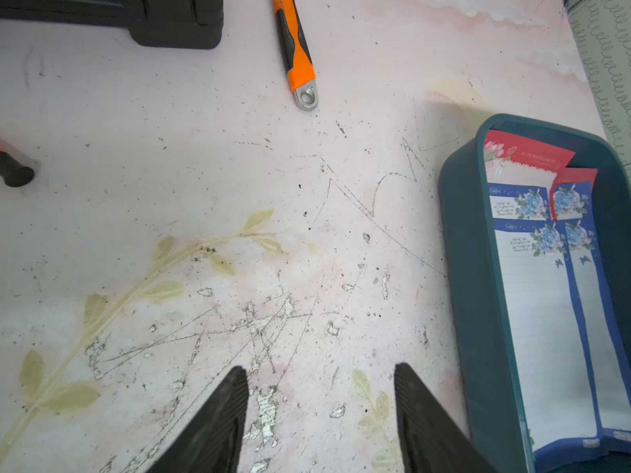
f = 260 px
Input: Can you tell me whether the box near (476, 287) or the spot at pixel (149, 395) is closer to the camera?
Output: The spot at pixel (149, 395)
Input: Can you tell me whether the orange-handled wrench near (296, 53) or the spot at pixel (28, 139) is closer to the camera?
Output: The spot at pixel (28, 139)
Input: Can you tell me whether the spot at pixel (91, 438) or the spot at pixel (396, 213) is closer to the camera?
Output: The spot at pixel (91, 438)
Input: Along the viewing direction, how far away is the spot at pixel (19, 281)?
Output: 0.176 metres
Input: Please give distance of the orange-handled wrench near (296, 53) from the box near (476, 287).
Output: 0.271 metres
